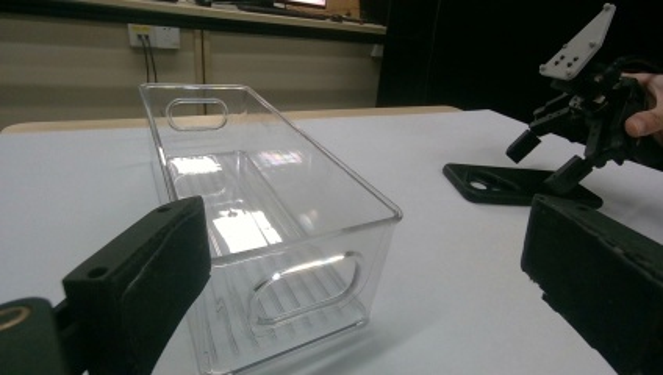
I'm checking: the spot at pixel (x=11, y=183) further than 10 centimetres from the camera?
Yes
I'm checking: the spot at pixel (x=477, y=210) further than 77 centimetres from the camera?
No
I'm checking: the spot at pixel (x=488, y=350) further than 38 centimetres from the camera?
No
